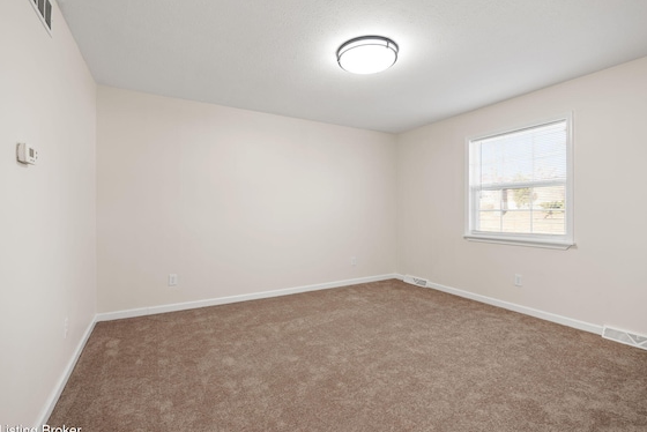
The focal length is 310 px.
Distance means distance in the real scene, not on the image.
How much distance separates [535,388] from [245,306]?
9.53 feet

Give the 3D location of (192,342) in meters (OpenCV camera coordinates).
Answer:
(-1.17, 1.12, 2.75)

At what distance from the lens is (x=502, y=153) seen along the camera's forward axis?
151 inches

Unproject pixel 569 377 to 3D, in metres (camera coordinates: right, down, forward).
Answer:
(1.73, 1.13, 2.20)

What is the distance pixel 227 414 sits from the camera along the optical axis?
5.89 ft

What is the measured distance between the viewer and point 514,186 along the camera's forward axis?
368cm

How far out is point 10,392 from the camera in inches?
51.9

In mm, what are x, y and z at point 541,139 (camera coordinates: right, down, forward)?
(2438, -864, 3409)

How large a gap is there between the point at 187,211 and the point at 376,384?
277cm

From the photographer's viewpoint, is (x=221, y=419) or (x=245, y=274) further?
(x=245, y=274)

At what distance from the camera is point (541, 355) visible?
8.31ft

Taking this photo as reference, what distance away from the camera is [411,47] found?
2.43 metres

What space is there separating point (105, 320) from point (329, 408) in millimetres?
2702

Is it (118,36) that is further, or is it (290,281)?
(290,281)

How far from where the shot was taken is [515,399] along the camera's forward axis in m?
1.94

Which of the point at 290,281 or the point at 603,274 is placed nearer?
the point at 603,274

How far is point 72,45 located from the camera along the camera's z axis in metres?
2.28

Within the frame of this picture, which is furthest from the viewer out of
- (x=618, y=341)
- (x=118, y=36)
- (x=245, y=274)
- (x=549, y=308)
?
(x=245, y=274)

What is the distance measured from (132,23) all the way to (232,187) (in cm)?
207

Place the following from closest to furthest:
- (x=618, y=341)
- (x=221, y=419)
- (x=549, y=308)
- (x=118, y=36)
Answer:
(x=221, y=419) → (x=118, y=36) → (x=618, y=341) → (x=549, y=308)

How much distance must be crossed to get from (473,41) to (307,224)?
298cm

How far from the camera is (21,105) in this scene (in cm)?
144

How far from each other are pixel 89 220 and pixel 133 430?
208cm
